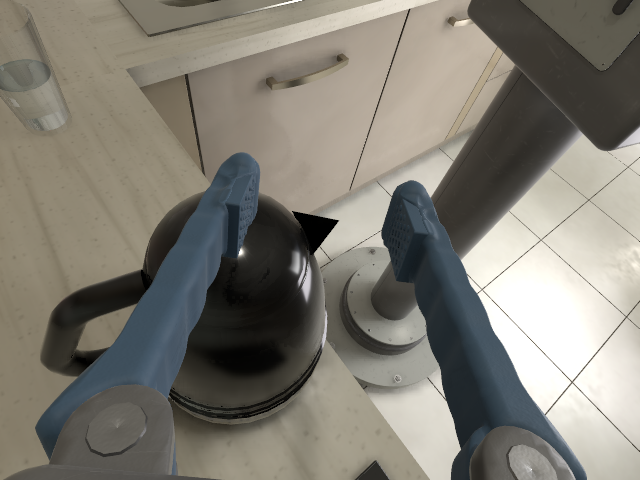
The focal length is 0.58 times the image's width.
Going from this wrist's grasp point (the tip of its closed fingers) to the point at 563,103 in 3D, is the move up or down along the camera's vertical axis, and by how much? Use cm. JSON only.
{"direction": "up", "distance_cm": 15.6}

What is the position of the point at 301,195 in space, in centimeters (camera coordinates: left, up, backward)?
(6.4, 15.4, -130.0)

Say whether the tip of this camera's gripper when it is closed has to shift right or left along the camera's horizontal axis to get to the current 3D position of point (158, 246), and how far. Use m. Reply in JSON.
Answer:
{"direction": "left", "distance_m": 0.103}

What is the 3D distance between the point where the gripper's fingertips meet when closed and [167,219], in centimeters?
12.5

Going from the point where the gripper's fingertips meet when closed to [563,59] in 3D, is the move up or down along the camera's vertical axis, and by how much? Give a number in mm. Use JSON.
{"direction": "up", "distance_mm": 205}

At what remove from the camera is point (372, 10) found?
0.833 m

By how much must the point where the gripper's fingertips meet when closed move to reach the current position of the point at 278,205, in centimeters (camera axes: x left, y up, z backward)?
(3.1, 0.6, -9.1)

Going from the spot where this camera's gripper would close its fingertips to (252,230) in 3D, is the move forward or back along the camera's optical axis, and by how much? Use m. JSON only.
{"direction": "forward", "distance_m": 0.062}

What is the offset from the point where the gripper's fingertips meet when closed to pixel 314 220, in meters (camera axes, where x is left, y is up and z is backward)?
(0.006, -0.004, -0.106)

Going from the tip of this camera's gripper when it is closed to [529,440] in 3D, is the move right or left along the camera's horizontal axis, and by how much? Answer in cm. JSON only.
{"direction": "right", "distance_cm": 4.1}

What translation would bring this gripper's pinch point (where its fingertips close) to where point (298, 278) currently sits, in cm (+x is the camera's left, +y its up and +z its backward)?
(1.6, -4.3, -6.7)

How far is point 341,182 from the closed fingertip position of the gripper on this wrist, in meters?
1.262

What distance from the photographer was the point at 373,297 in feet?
4.156

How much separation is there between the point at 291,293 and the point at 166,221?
0.311 feet

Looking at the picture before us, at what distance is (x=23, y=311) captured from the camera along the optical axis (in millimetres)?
384

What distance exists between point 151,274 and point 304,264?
9.5 centimetres

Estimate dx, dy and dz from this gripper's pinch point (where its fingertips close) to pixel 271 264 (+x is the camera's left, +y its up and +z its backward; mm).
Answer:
(32, -34, -57)

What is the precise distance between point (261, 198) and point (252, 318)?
0.086 metres

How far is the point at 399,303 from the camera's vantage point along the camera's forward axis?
1.151m

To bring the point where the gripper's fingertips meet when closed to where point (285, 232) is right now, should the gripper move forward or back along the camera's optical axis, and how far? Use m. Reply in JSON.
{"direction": "forward", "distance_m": 0.074}
